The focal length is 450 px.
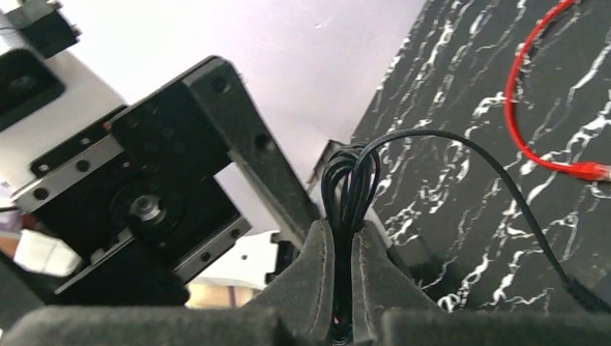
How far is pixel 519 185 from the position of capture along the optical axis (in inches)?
16.38

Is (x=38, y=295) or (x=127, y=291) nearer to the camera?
(x=38, y=295)

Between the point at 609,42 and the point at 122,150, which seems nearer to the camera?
the point at 122,150

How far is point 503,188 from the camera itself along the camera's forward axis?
43.4cm

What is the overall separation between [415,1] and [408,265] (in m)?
0.416

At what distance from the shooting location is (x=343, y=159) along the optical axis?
13.6 centimetres

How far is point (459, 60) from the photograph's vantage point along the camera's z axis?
0.557m

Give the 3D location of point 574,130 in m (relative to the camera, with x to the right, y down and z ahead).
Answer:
(0.241, -0.039, 0.378)

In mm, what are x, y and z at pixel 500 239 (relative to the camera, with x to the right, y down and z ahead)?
(190, 65, 419)

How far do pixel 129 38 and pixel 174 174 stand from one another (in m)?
0.522

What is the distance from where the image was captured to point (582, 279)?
0.334 m

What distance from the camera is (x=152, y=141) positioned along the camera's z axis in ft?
0.700

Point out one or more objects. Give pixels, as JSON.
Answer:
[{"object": "black cord", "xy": [348, 179]}]

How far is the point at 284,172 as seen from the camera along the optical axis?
210 millimetres

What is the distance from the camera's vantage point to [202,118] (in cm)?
21.8

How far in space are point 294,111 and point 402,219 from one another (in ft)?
0.982

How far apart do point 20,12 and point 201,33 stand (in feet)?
1.727

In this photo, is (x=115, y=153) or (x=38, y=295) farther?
(x=115, y=153)
